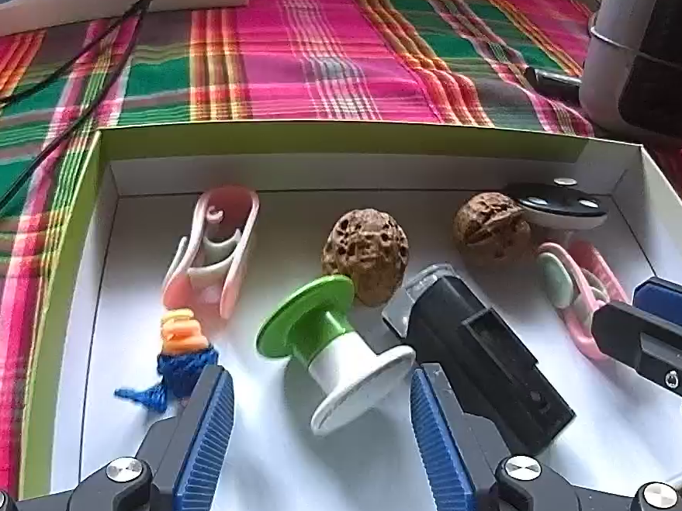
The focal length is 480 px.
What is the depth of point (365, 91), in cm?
24.8
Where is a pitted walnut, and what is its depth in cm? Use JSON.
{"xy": [365, 254], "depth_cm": 14.4}
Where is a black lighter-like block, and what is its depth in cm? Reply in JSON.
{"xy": [485, 357], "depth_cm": 12.8}
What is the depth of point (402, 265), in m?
0.148
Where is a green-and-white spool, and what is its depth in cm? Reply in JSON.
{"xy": [334, 353], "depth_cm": 12.2}
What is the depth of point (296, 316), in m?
0.128
